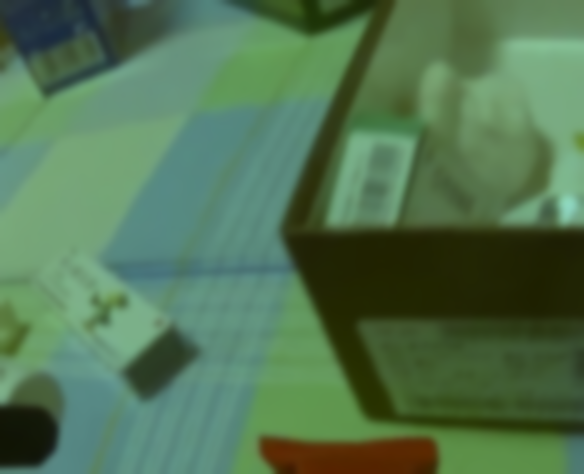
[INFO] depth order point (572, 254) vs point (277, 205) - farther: Point (277, 205)
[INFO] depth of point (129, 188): 48.8 cm
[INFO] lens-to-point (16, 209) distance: 52.6 cm
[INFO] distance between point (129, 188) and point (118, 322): 16.6 cm
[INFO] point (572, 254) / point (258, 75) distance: 41.5 cm
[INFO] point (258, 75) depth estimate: 55.6 cm
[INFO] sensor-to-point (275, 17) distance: 62.2 cm
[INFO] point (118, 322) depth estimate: 34.7 cm
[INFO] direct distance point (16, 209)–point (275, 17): 29.8 cm
